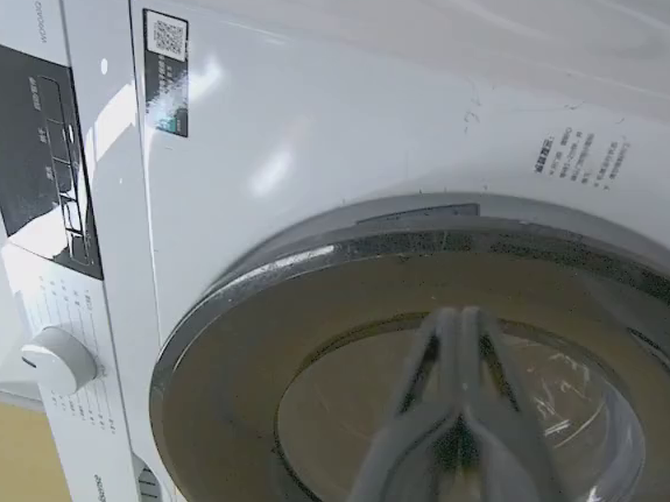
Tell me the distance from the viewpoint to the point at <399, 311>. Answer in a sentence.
I'd say 35.1cm.

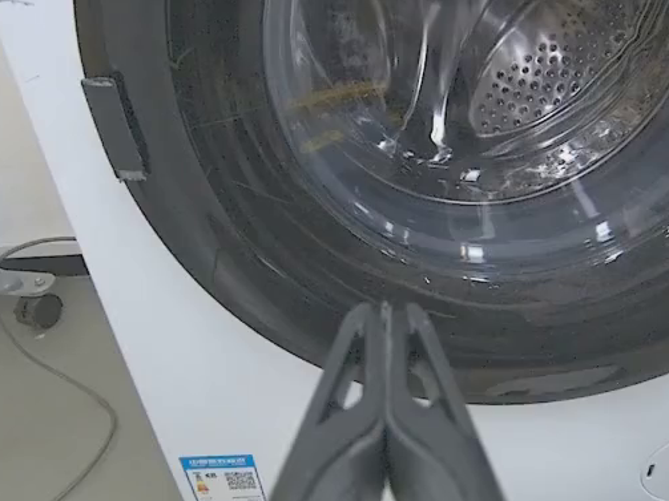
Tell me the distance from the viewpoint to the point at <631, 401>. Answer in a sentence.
I'd say 51.8cm.

